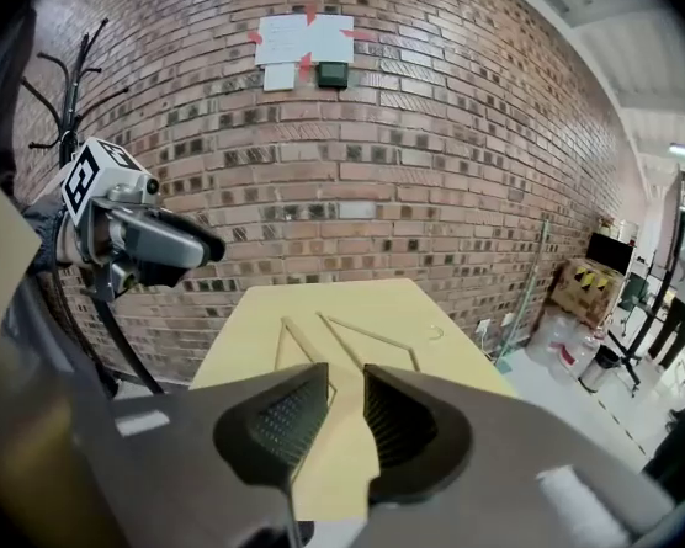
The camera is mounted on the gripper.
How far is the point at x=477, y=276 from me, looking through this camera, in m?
0.759 m
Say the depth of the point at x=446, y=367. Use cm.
32.3 cm
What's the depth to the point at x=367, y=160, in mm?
519 mm
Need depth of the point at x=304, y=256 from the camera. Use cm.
62.5 cm
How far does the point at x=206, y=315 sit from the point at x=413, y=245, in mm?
870 mm
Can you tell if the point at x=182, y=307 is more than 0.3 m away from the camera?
Yes
